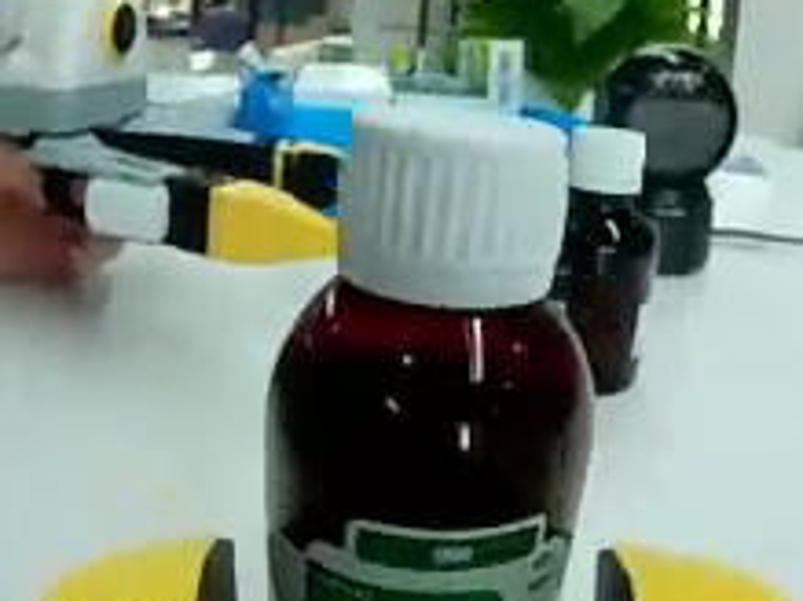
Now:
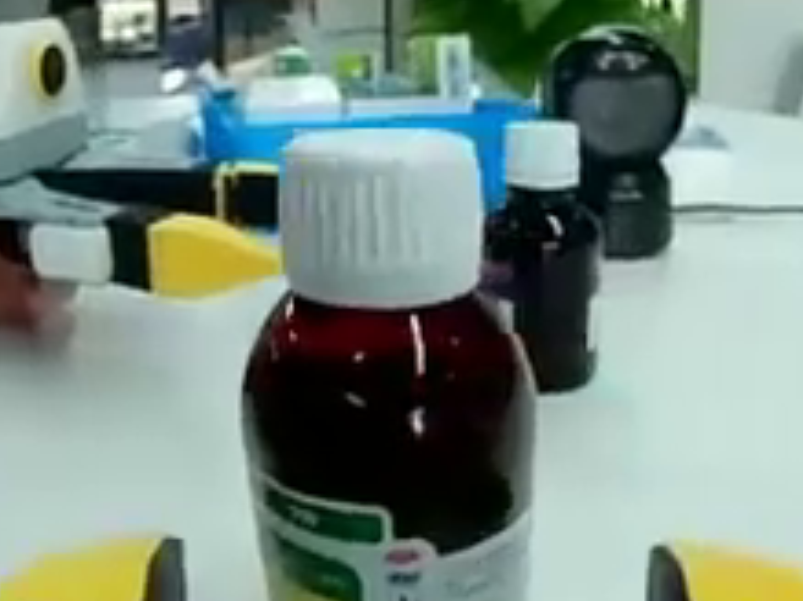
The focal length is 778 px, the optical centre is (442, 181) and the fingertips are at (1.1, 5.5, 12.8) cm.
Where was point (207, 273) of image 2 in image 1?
[265, 243]
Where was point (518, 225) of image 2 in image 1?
[578, 227]
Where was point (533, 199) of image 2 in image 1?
[594, 203]
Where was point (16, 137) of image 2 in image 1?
[79, 91]
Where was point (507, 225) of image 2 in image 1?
[570, 226]
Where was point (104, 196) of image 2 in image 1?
[164, 157]
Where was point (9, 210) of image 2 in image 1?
[67, 162]
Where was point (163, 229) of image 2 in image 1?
[226, 193]
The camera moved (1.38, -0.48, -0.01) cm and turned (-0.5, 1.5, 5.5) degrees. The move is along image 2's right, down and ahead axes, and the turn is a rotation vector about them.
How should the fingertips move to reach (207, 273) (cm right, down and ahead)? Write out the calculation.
In image 1: (265, 243)
Lens distortion: too large to triangulate
Depth ≈ 26.3 cm
Right of the camera ≈ -8.3 cm
Down from the camera ≈ 3.2 cm
Offset = (right, down, depth) - fingertips = (-8.3, 3.2, 26.3) - (1.1, 5.5, 12.8) = (-9.4, -2.3, 13.5) cm
If I closed now, would that point be between the fingertips? no
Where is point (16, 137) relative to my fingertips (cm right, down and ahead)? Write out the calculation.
In image 1: (79, 91)
Lens distortion: too large to triangulate
Depth ≈ 28.8 cm
Right of the camera ≈ -17.7 cm
Down from the camera ≈ -1.8 cm
Offset = (right, down, depth) - fingertips = (-17.7, -1.8, 28.8) - (1.1, 5.5, 12.8) = (-18.8, -7.3, 16.0) cm
If I closed now, would that point be between the fingertips? no
